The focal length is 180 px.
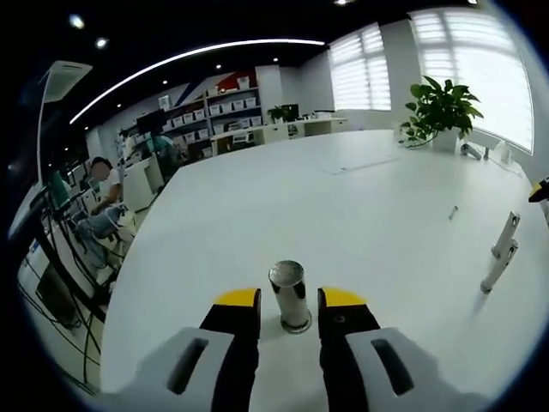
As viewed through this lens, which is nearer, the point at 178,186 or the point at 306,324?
the point at 306,324

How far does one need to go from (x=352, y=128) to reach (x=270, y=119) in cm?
169.4

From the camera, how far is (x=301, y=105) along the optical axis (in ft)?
16.180

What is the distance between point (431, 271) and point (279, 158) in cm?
53.1

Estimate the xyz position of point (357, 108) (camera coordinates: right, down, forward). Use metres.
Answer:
(1.445, -2.051, 3.071)

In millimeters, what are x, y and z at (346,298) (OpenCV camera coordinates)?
(33, 48, 87)

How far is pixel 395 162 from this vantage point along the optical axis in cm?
43.9

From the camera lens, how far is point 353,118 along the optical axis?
3.210 metres

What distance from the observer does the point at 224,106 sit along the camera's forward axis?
408.3cm

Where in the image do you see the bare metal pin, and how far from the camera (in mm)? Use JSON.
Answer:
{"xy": [291, 287], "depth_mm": 90}

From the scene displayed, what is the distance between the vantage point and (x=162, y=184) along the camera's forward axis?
296.6 cm

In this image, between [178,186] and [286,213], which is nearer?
[286,213]

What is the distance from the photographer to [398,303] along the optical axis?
0.119 m

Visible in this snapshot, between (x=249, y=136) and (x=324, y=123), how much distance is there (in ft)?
6.387

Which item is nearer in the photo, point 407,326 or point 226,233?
point 407,326

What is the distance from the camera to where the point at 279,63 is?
4156 mm

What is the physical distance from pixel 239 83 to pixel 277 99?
47.13 inches

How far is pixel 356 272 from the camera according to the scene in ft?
0.526
